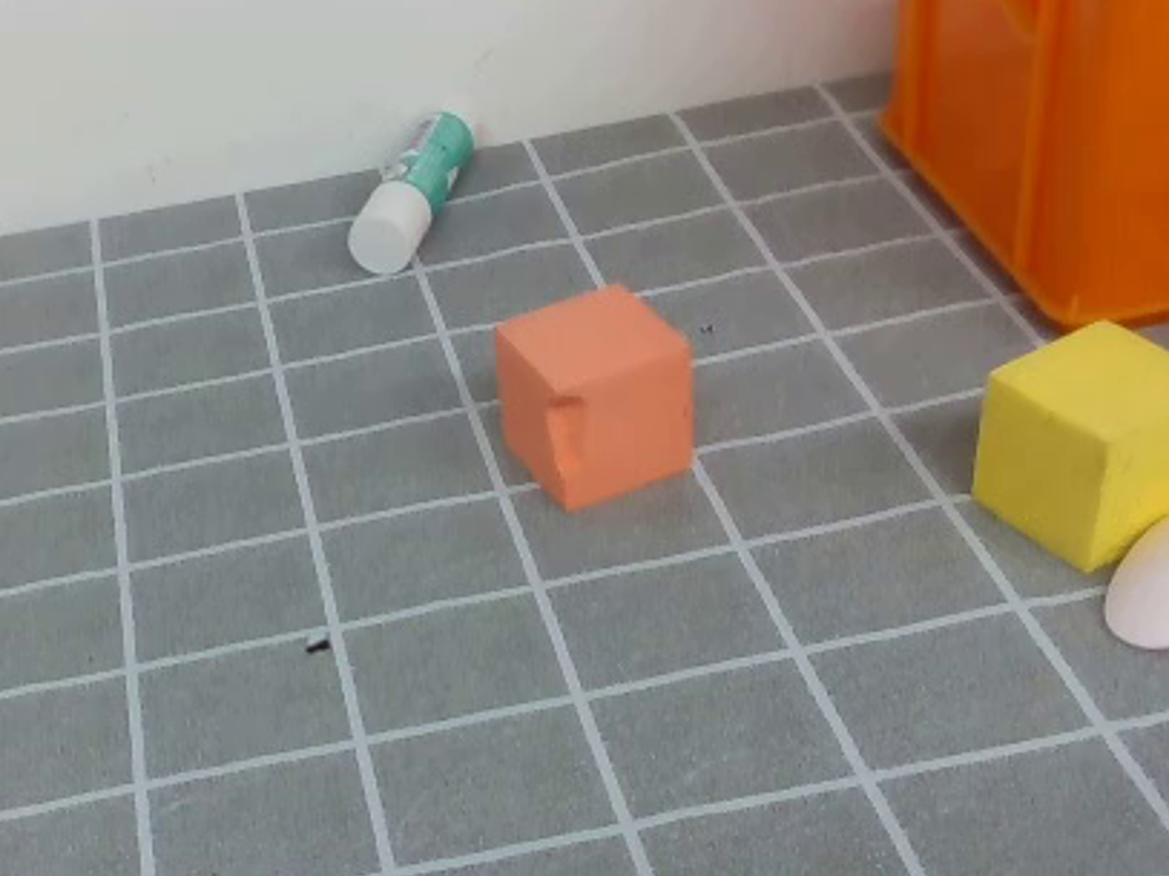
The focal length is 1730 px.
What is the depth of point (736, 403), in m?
0.451
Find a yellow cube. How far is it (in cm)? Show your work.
Location: (1101, 426)
Edges: (1043, 544), (1145, 341)
Span in pixels = √((1145 − 1043)² + (544 − 341)²) = 227 px
True span ≈ 4.8 cm
Depth = focal length × true span ÷ span in pixels = 1730 × 4.8 ÷ 227 = 36.6 cm
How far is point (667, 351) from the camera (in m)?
0.406
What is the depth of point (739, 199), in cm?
53.4
